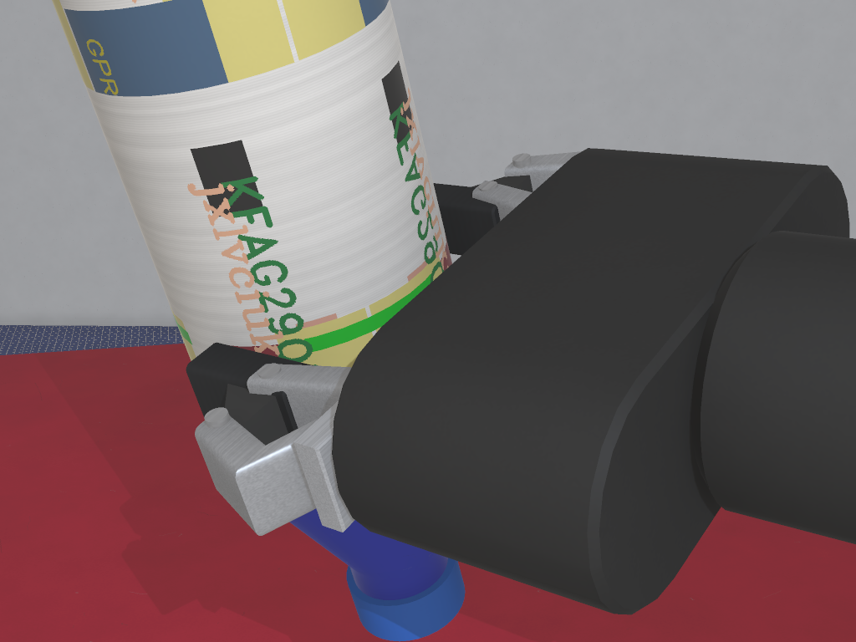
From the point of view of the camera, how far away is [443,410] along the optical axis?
0.189 m

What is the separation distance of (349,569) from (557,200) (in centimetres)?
13.2

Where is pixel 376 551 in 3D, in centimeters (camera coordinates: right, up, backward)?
(-1.2, -5.6, -28.5)

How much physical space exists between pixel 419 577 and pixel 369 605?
0.016m

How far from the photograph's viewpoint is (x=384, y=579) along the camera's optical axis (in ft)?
0.985

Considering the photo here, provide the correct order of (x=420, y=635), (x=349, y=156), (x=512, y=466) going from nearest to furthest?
(x=512, y=466), (x=349, y=156), (x=420, y=635)

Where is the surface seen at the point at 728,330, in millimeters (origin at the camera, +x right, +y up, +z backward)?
(48, -2, -186)

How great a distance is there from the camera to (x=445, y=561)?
1.017 ft

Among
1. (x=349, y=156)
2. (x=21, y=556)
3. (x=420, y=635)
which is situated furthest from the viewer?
(x=21, y=556)

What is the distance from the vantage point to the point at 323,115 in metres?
0.221

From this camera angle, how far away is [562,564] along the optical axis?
179 millimetres

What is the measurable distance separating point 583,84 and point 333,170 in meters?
2.845

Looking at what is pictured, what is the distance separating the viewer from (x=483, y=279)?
0.214 m

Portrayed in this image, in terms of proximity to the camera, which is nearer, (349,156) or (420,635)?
(349,156)

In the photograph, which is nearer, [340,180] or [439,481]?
[439,481]

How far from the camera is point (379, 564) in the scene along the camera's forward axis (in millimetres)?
292

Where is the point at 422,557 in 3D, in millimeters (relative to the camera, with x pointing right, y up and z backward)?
(-1, -60, -297)

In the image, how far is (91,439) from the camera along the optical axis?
2.188 feet

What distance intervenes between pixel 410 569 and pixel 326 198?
114mm

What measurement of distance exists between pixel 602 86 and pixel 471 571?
2.588 meters

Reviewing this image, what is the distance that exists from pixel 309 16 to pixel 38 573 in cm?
39.0

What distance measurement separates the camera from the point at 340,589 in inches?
20.31

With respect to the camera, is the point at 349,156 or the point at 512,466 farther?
the point at 349,156
